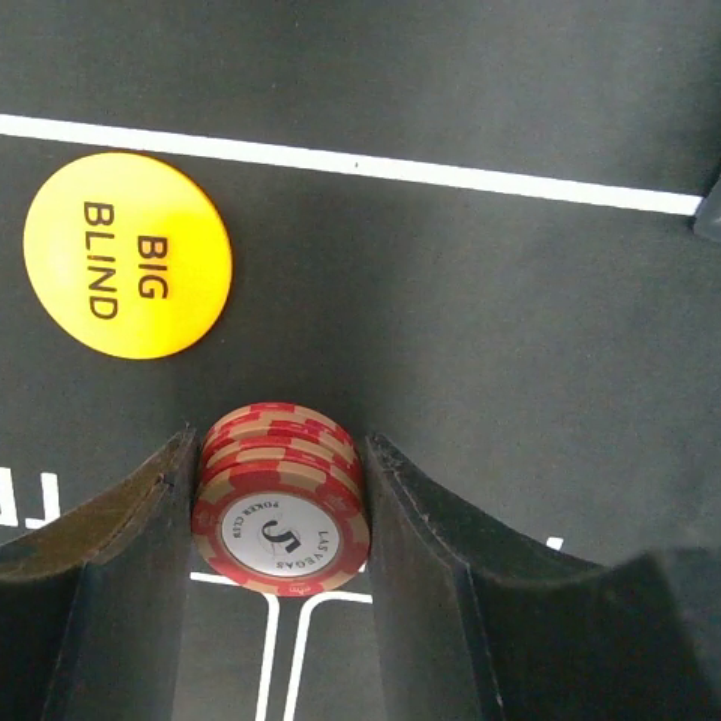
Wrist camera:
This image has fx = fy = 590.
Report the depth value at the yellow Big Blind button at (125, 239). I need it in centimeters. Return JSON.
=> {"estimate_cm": 13.4}
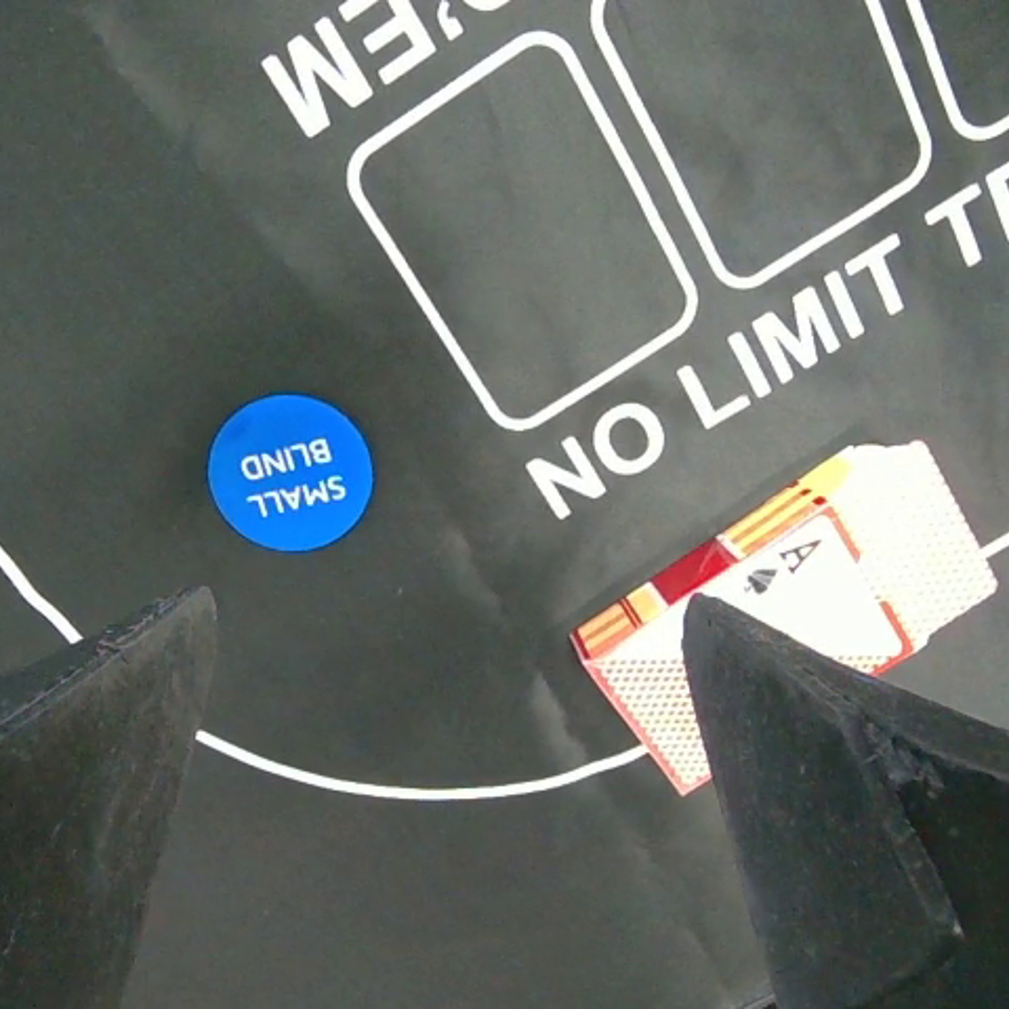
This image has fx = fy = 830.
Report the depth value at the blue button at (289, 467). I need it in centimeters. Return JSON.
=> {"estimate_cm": 24.9}
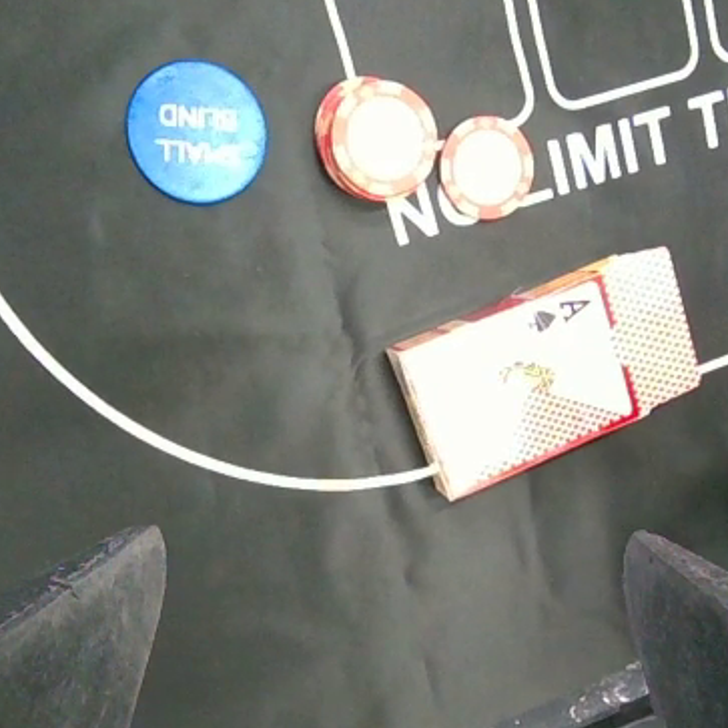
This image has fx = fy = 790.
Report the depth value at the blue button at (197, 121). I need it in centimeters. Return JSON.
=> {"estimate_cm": 28.3}
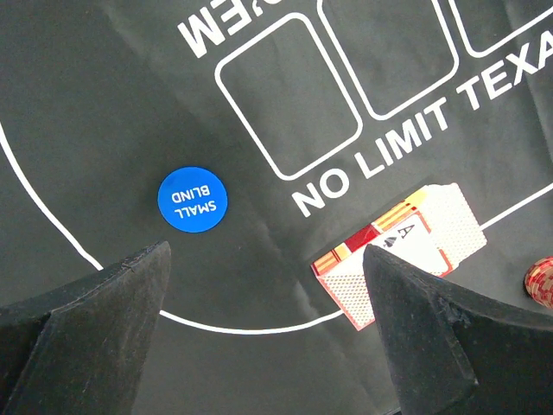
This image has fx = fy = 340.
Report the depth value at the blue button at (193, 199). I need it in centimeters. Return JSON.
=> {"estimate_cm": 24.3}
